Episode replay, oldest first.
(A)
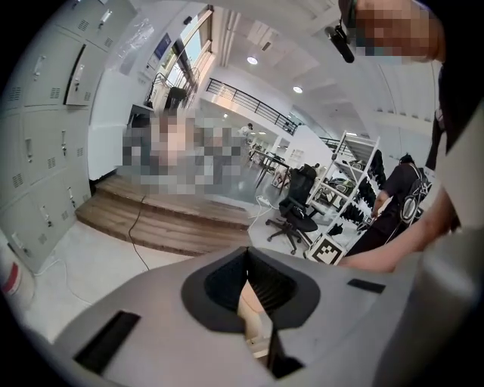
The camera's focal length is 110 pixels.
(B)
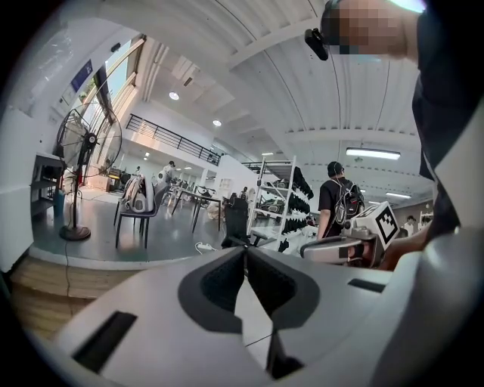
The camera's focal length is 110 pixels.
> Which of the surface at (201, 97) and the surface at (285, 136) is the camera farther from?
surface at (201, 97)
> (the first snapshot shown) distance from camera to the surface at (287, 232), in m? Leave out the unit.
1.59
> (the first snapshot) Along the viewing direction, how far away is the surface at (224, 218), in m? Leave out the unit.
1.23
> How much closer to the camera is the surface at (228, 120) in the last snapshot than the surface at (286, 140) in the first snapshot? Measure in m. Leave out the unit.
1.04
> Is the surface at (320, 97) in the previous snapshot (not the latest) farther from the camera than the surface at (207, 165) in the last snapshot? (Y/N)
N.
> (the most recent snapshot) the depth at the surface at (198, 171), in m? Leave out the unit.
6.64
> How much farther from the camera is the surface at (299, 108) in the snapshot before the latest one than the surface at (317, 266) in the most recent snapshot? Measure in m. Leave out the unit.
5.54
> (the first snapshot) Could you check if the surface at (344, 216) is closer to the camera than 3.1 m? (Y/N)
Y.
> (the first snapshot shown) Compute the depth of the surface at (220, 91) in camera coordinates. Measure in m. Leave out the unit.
4.59
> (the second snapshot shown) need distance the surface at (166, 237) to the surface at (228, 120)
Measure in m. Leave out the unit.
5.93
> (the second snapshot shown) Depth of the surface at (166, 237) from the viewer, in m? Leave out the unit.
1.44
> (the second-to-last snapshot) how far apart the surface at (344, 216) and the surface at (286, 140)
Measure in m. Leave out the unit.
6.31
